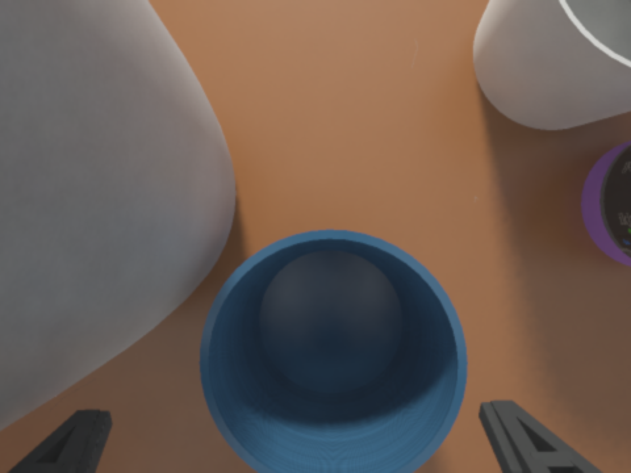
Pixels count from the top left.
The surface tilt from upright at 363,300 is 90°.
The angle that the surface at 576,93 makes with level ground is 87°.
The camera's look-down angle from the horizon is 89°.
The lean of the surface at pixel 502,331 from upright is 90°.
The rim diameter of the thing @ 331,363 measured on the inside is 6.9 cm.
